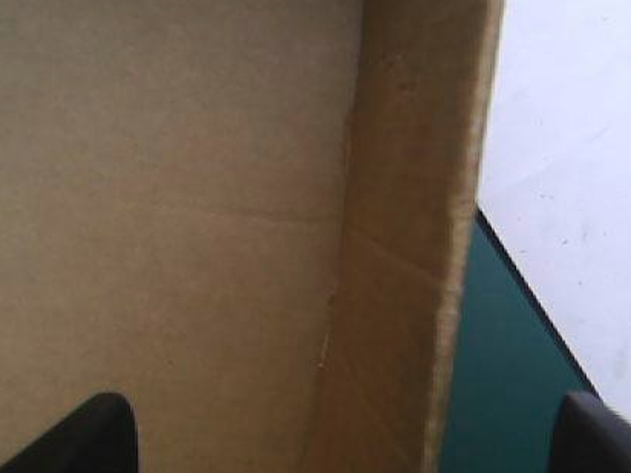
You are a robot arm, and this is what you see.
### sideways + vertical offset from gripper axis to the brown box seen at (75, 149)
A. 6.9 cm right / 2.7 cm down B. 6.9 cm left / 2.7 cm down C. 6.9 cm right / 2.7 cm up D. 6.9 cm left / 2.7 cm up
D. 6.9 cm left / 2.7 cm up

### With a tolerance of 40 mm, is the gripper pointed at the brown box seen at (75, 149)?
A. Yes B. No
B. No

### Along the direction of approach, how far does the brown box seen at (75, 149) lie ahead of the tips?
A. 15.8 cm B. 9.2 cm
B. 9.2 cm

